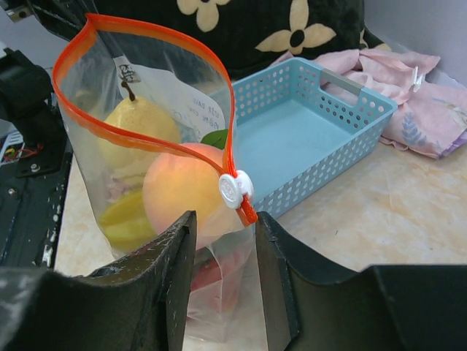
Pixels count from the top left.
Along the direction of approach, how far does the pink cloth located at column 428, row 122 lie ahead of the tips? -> Approximately 26.9 cm
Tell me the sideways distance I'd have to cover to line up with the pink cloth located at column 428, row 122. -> Right 31.0 cm
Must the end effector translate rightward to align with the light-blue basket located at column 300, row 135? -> Yes
